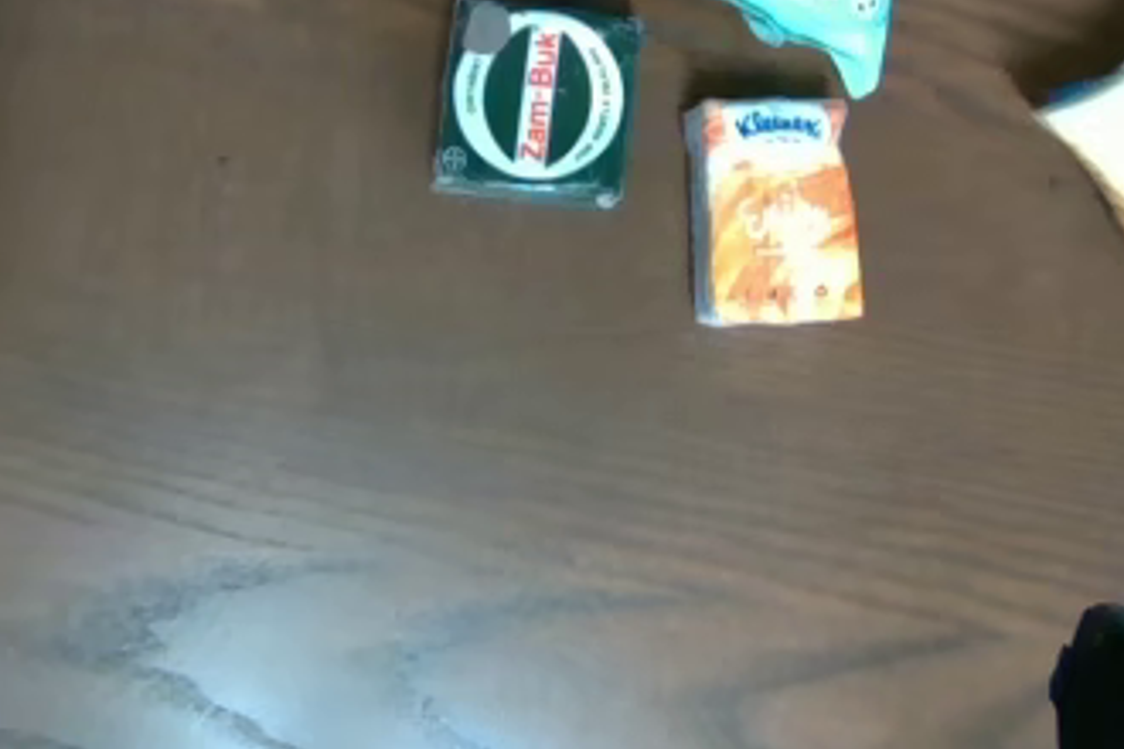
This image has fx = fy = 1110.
### To grasp the green box at [539, 69], what opening width is needed in centimeters?
6.0 centimetres

### Need depth of the orange pack at [771, 188] from the camera. Report lengths in centimeters.
35.6 centimetres

### Ignore everything else; how wide is the orange pack at [771, 188] in centimeters?
5.3 centimetres

### How far into the scene is the green box at [539, 69], counting from the camera in centimeters?
36.2 centimetres

### What distance separates the green box at [539, 69] from the orange pack at [771, 188] in centimeters?
8.4 centimetres

